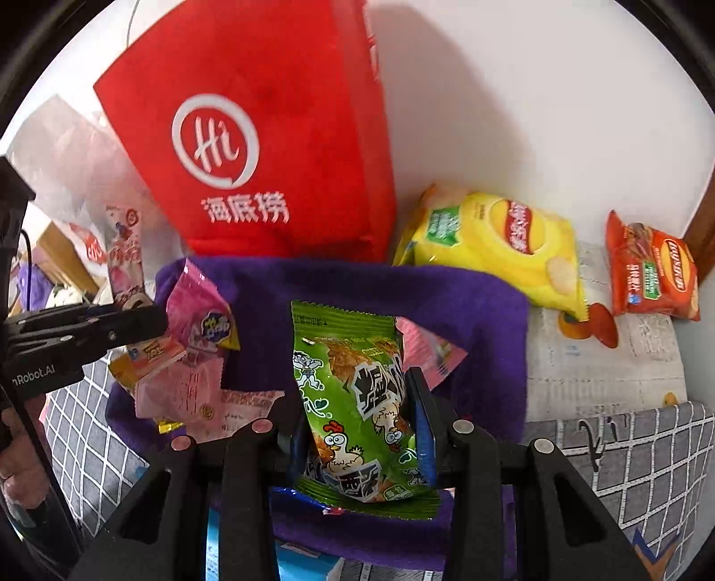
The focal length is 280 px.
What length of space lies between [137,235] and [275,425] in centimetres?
15.4

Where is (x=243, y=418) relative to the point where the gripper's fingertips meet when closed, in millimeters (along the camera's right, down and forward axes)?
(-85, 45, 40)

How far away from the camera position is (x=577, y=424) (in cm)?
14.5

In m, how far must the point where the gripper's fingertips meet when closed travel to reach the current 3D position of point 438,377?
0.058

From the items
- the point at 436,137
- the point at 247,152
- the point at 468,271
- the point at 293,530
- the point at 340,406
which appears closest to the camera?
the point at 340,406

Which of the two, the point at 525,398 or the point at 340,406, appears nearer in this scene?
the point at 340,406

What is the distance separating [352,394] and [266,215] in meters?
0.179

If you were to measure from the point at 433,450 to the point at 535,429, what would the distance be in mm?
141

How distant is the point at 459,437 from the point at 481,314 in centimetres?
13.4

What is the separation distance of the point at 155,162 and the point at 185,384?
19.3 cm

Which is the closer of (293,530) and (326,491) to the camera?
(326,491)

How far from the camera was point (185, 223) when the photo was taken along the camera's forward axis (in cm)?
23.8

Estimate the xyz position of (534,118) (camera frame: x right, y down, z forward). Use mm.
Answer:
(162, -175, 178)

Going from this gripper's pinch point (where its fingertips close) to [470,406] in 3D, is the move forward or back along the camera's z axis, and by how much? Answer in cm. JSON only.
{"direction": "forward", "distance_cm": 3.7}

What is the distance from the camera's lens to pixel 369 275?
22.2 centimetres

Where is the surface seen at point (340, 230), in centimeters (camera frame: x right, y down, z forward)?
(-1.7, -5.6, 20.3)

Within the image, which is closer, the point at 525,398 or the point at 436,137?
the point at 525,398

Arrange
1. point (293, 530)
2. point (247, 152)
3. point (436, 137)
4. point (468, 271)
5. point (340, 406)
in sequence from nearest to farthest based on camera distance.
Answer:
point (340, 406), point (293, 530), point (247, 152), point (468, 271), point (436, 137)

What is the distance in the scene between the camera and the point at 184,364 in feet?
0.540

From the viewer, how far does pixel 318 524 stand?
12.8 cm

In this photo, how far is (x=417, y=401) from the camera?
9.2 cm

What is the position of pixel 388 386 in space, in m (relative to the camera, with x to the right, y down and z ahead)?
(0.009, 0.028, 0.090)

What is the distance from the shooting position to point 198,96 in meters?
0.118

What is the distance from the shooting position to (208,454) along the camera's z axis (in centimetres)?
6.6

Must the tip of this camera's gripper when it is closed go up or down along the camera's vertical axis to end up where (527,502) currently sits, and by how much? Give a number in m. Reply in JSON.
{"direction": "down", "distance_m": 0.019}

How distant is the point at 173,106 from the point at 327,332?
0.197 metres

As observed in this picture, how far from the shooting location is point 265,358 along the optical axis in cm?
21.7
